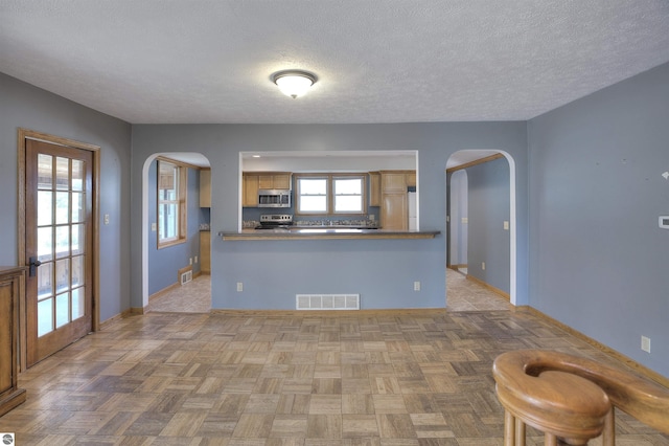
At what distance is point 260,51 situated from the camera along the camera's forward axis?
2406 mm

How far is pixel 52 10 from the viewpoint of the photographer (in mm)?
1907

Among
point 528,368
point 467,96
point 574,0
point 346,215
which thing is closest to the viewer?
point 528,368

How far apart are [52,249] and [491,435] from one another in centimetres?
395

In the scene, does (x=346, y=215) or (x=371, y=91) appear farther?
(x=346, y=215)

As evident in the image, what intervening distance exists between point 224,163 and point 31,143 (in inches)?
73.2

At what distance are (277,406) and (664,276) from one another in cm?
309

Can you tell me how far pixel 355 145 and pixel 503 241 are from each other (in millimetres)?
2691

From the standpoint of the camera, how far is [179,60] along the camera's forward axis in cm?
254

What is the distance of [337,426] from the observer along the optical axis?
2.15m

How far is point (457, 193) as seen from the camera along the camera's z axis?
7.73 meters

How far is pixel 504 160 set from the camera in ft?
16.6

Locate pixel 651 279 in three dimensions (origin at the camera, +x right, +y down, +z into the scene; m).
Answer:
(2.55, 0.45, 2.76)

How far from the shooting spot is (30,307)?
301 centimetres

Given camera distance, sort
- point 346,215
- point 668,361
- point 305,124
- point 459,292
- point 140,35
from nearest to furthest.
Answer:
point 140,35 → point 668,361 → point 305,124 → point 459,292 → point 346,215

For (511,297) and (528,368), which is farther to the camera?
(511,297)

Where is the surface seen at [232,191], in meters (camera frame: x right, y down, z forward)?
(-1.31, -0.41, 4.39)

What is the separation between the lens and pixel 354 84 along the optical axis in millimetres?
3012

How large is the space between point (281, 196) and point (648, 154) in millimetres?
5681

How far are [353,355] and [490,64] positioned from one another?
2.70m

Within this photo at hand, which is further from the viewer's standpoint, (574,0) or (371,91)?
(371,91)

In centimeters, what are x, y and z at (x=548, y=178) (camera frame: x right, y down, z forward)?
(250, -52, 401)

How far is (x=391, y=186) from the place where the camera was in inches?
277
